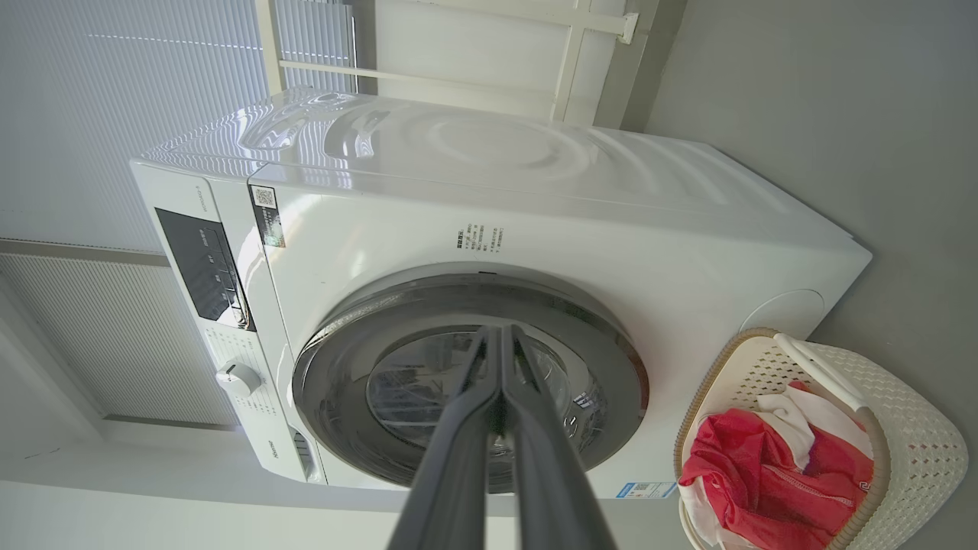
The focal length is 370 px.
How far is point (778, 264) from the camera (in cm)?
43.0
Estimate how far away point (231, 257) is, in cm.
42.7
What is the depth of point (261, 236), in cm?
41.0
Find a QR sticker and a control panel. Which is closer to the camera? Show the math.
QR sticker: pixel (267, 216), depth ≈ 39.6 cm
Control panel: pixel (205, 266), depth ≈ 43.9 cm
Depths: 39.6 < 43.9
Closer to the camera: QR sticker
